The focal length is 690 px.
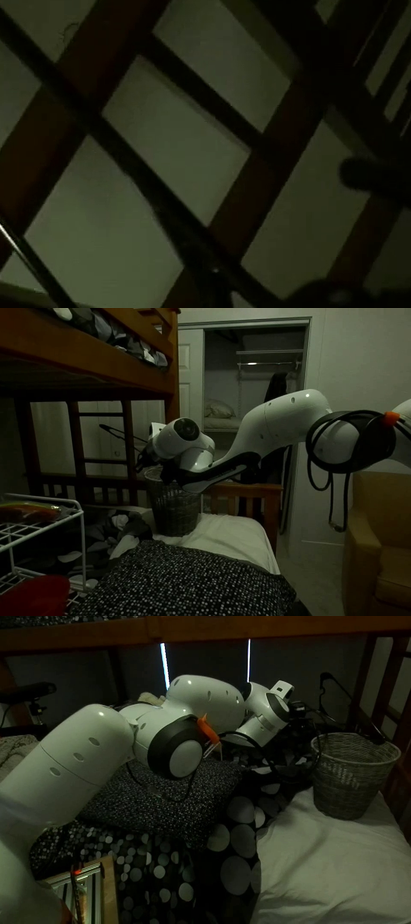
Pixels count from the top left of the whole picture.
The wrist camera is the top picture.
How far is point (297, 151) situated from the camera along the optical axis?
95.0 centimetres

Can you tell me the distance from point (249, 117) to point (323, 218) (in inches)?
12.14

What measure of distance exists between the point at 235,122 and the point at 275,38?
0.13m

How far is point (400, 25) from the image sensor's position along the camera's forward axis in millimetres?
966

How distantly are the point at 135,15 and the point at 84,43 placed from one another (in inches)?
2.06

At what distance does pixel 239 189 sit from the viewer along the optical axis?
0.94m

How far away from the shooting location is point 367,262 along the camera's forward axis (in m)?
1.16

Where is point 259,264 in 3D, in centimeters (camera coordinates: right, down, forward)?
(9.3, 19.2, 119.5)

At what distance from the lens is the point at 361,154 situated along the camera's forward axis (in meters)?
1.08

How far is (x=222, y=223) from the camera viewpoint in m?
0.94

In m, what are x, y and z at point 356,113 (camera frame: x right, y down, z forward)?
(0.219, -0.059, 0.991)

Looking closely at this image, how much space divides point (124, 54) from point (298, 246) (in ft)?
2.04

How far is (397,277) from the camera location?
3.827 feet

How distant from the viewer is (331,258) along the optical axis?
3.888 ft

